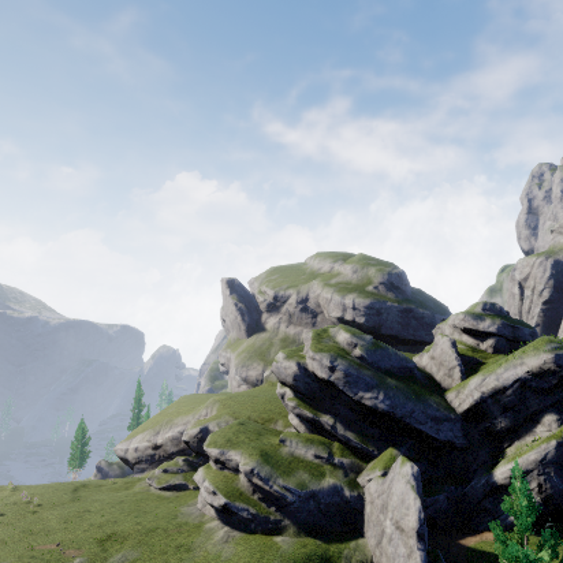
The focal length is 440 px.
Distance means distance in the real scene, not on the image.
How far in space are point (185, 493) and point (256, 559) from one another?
47.1ft

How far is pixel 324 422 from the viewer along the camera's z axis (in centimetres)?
4168

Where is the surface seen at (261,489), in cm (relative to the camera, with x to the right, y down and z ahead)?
(-137, 1646, 3818)

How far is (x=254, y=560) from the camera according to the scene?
33097 millimetres

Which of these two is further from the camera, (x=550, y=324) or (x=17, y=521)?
(x=550, y=324)

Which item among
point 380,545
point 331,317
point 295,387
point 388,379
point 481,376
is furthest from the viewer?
point 331,317

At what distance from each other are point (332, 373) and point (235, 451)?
10676 mm

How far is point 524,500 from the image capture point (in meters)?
17.9

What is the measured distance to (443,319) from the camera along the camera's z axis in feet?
233

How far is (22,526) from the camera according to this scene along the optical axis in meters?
39.0

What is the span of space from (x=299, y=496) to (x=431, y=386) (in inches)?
582

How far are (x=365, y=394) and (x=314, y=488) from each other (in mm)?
8205

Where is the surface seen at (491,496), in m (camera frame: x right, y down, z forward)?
(16.19, 16.18, 34.93)

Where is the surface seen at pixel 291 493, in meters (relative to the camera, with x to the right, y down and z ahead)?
(1.02, 16.29, 36.90)

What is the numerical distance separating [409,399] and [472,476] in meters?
7.83

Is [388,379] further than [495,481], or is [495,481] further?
[388,379]

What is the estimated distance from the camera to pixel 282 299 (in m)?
76.8

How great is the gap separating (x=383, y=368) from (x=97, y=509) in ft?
90.5

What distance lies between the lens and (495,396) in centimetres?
3532

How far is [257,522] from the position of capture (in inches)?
1429

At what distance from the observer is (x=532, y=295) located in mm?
70816

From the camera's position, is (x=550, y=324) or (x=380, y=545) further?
(x=550, y=324)

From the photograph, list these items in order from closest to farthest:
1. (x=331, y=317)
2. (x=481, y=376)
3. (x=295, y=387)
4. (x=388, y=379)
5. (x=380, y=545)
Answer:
(x=380, y=545), (x=481, y=376), (x=388, y=379), (x=295, y=387), (x=331, y=317)
